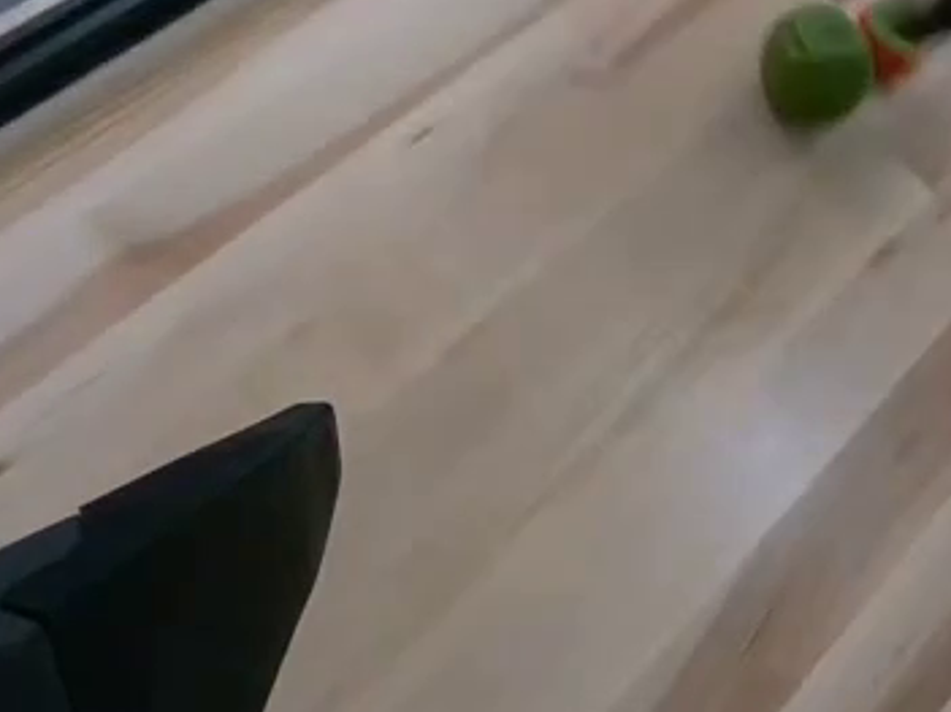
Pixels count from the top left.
Question: What lateral correction lines the TCP up with the green ball? In meters, please.
Answer: right by 0.083

Question: how far ahead along the gripper direction is the green ball
In meters, please. Number only.
Answer: 0.277

Question: in gripper frame, up/down to the green ball? In meters, please.
Answer: up by 0.019

